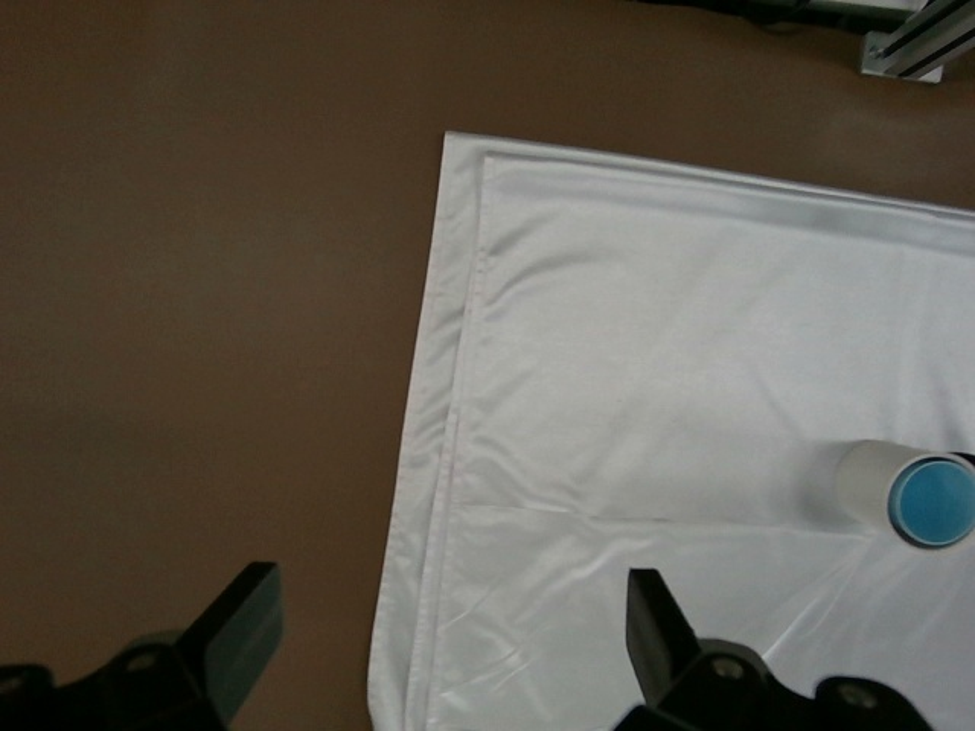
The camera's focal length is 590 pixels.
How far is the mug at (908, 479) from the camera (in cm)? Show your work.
Actual span ≈ 8.6 cm
Edge pixels: (899, 537), (913, 448)
Span in pixels = √((913 − 899)² + (537 − 448)²) = 90 px
Distance = focal length × actual span / span in pixels = 590 × 8.6 / 90 = 56.4 cm
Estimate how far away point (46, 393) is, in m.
0.598
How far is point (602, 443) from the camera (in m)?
0.608
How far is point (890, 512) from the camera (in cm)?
53.3
